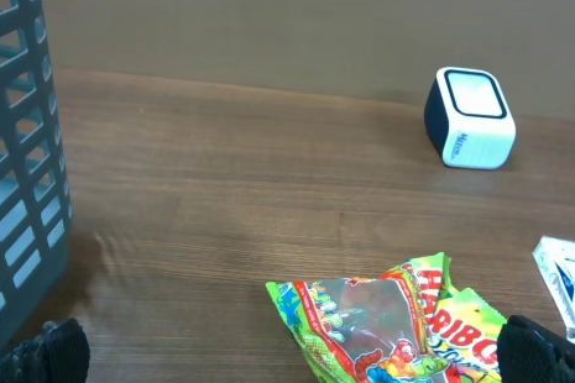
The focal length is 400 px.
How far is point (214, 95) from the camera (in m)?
0.585
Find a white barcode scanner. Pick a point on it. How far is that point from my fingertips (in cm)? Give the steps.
Where the fingertips would meet: at (291, 340), depth ≈ 9.5 cm
White barcode scanner: at (469, 119), depth ≈ 48.5 cm
Forward = object depth − fingertip depth = 48.5 − 9.5 = 39.0 cm
Right of the fingertips ≈ 21.1 cm
Down from the fingertips ≈ -13.0 cm
Straight-line distance = √(forward² + right² + down²) = √(39.0² + 21.1² + (-13.0)²) = 46.2 cm
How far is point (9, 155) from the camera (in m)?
0.216
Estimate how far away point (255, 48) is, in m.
0.586
